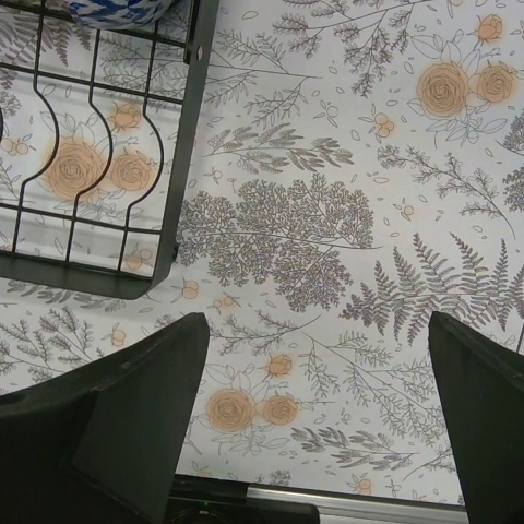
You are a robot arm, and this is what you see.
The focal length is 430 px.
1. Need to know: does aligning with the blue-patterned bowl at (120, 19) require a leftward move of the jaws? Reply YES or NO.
YES
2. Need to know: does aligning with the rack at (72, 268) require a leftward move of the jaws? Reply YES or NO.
YES
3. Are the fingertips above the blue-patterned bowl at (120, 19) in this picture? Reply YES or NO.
NO.
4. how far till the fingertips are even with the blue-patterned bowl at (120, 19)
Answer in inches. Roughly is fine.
Close to 7 inches.
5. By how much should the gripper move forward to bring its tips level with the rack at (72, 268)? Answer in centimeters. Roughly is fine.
Close to 11 centimeters.
